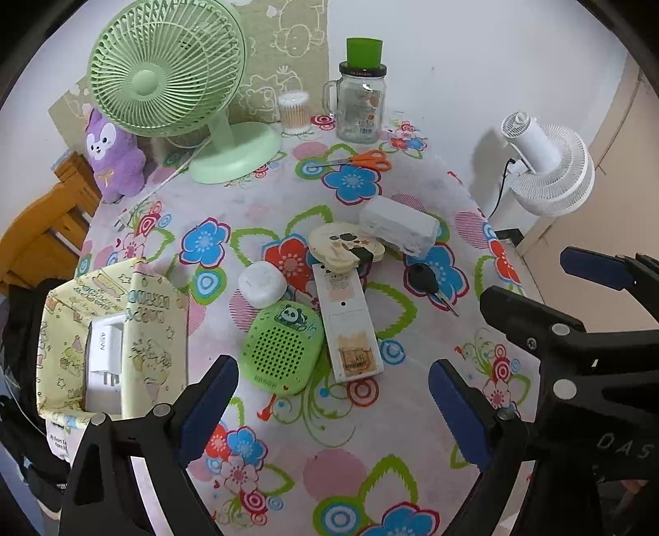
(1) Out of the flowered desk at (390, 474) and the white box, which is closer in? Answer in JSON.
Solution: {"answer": "flowered desk"}
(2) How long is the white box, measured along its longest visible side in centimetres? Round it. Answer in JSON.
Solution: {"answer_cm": 9}
